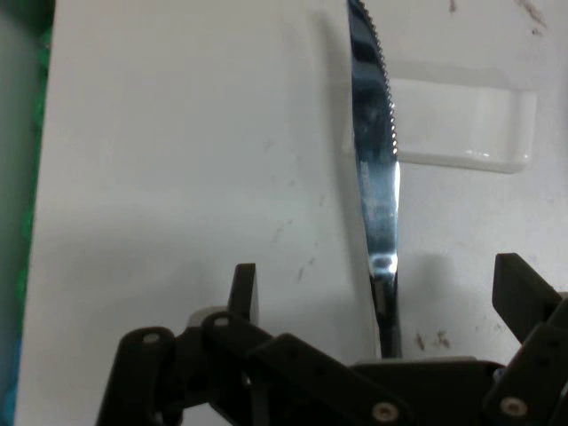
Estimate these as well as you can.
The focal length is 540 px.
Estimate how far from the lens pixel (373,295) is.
0.223 m
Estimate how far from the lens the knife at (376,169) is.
0.222 m
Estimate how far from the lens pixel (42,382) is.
0.242 m
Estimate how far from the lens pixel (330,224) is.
0.235 m
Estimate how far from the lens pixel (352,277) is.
0.232 m
